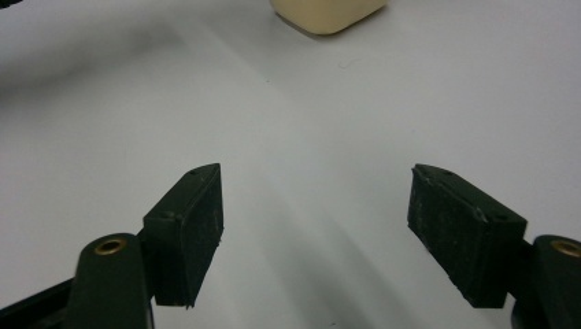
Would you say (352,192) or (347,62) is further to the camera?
(347,62)

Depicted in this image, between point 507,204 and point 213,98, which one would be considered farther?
point 213,98

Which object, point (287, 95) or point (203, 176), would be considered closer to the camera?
point (203, 176)

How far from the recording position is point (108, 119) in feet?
0.709

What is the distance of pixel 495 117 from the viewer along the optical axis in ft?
0.530

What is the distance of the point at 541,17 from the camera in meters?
0.204

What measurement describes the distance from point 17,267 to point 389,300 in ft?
0.617

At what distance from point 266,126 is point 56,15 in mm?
338

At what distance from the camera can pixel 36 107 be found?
0.241 m

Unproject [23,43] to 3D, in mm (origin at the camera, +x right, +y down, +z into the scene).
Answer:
(-283, -129, 315)

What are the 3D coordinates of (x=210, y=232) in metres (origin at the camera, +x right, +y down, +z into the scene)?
(-0.022, 0.019, 0.082)

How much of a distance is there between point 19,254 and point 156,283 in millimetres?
152

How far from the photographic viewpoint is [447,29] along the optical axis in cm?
21.4

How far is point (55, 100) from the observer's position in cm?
24.3

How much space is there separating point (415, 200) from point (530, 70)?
148 mm

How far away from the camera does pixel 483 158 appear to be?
0.148m

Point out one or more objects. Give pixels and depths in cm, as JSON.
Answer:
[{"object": "cup", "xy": [326, 14], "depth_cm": 20.7}]

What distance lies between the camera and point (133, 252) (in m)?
0.061
